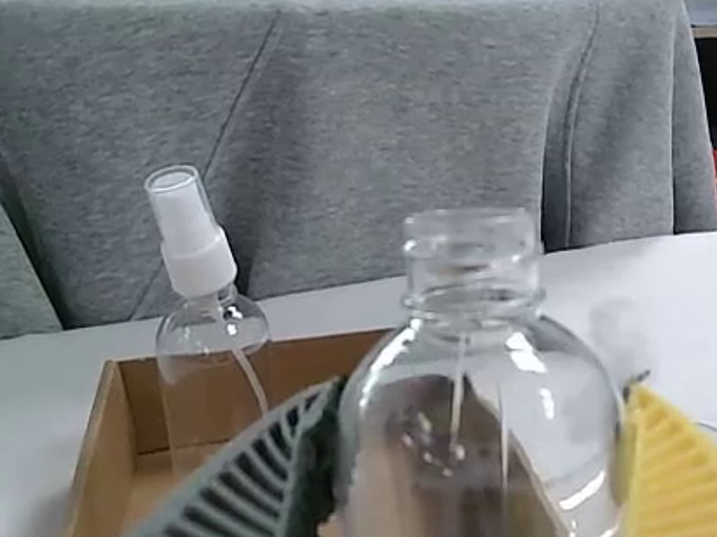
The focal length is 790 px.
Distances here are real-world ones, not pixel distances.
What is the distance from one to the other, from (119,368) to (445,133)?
0.24 metres

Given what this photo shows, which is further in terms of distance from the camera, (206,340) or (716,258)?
(716,258)

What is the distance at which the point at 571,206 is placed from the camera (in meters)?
0.56

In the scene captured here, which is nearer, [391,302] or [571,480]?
[571,480]

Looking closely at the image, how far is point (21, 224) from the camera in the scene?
19.29 inches

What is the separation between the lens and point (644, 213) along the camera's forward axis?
1.799 feet

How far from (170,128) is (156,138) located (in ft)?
0.03

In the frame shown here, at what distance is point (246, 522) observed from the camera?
0.311ft

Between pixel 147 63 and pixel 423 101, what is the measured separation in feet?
0.53

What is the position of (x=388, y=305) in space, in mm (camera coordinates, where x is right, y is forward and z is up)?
(19, 515, -25)

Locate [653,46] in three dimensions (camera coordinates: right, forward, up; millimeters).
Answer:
(193, 497, 146)

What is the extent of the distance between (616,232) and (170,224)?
1.222ft

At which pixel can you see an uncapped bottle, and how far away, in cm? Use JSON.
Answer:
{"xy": [470, 394], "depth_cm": 10.2}

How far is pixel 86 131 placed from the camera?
1.533 feet

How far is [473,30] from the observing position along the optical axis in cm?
47.3

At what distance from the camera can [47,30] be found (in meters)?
0.44

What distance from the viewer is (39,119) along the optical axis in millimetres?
461

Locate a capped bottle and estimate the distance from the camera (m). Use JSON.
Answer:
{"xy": [210, 340], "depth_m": 0.301}
